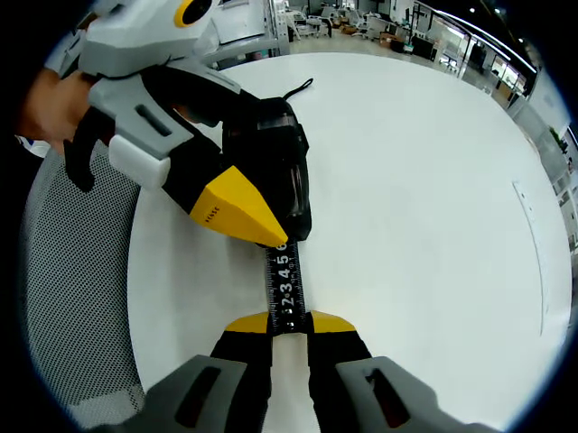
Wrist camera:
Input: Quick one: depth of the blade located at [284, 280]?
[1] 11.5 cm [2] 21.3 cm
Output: 1
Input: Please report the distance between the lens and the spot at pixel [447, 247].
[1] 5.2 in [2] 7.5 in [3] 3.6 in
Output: 1
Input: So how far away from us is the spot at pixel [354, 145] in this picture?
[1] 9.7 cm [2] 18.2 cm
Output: 2
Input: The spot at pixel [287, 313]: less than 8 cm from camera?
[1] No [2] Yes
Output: 1
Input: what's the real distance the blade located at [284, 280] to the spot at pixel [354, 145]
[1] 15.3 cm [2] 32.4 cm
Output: 1
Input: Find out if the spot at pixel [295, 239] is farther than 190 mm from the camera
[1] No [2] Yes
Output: 1
